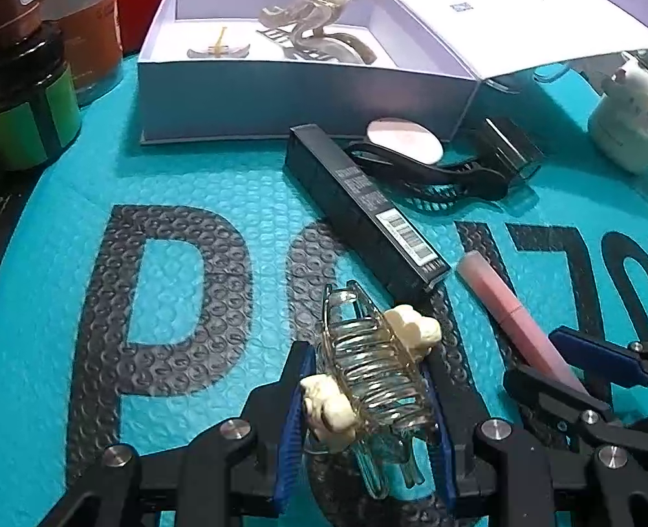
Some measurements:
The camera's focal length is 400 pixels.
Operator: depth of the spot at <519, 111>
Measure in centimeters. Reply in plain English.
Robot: The spot at <519, 111> is at a depth of 35.4 cm.
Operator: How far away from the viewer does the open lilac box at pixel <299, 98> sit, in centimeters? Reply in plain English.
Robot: The open lilac box at pixel <299, 98> lies at roughly 22.6 cm from the camera.
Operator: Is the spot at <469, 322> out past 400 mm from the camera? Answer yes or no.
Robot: No.
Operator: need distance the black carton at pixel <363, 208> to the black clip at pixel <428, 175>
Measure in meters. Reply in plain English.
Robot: Straight-line distance, the black carton at pixel <363, 208> to the black clip at pixel <428, 175>: 0.056 m.
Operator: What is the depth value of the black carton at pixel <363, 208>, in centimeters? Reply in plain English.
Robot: The depth of the black carton at pixel <363, 208> is 18.8 cm.
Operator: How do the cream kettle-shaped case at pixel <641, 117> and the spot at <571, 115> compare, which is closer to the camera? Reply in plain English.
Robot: Of the cream kettle-shaped case at pixel <641, 117> and the spot at <571, 115>, the shallower in depth is the cream kettle-shaped case at pixel <641, 117>.
